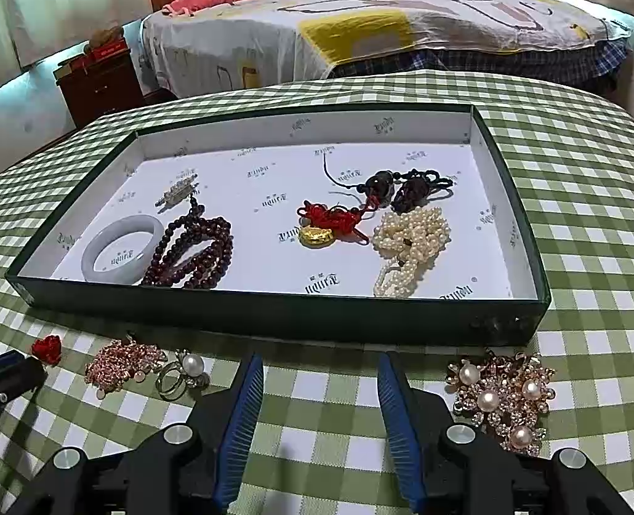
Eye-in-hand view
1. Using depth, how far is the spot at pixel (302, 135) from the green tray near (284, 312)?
20.8 cm
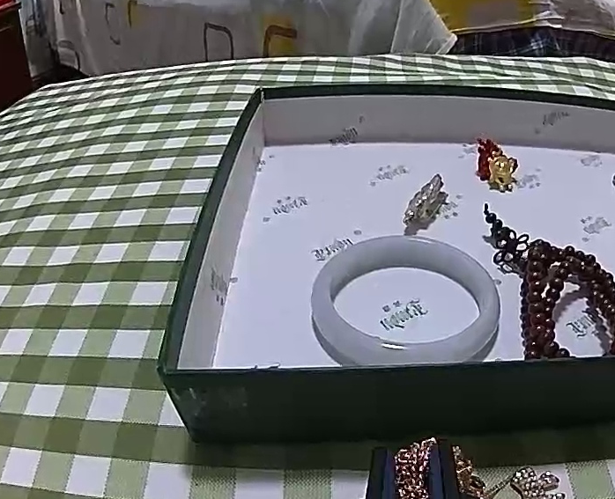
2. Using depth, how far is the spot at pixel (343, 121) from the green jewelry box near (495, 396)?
21.1 cm
